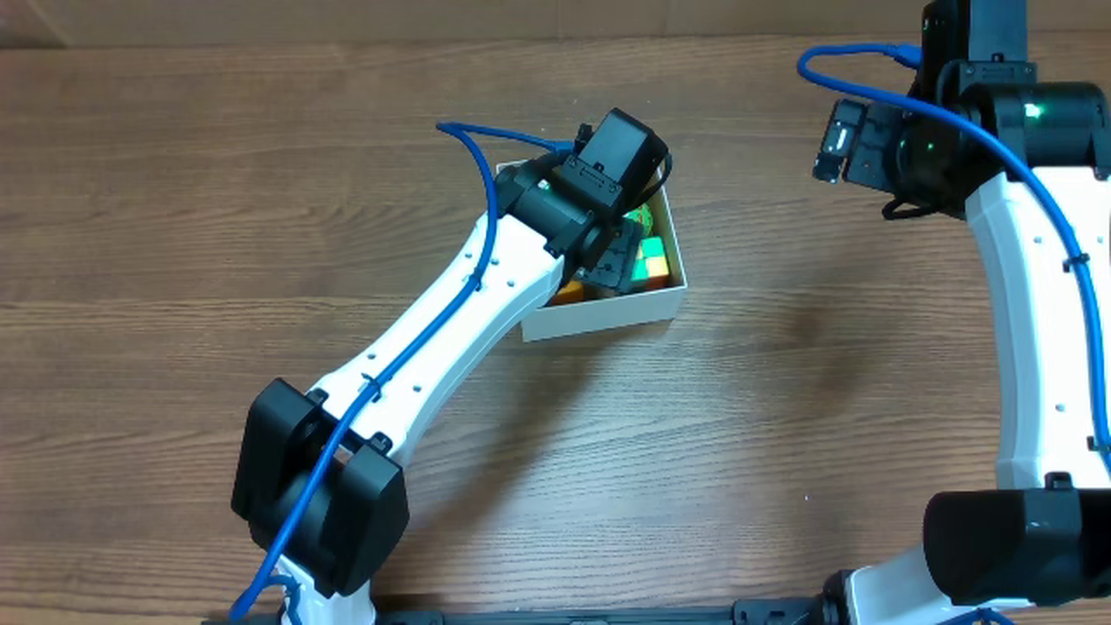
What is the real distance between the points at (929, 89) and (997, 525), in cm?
30.5
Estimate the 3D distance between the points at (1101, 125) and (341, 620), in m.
0.614
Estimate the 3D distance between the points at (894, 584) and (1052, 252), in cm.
29.3
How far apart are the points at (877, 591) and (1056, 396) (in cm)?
28.1
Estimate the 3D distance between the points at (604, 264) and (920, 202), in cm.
26.7
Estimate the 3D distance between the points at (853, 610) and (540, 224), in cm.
42.9
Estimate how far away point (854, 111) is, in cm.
65.8
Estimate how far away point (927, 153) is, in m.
0.520
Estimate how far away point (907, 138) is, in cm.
58.8
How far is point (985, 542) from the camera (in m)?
0.440
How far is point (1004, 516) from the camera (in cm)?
42.1
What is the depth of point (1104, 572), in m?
0.436
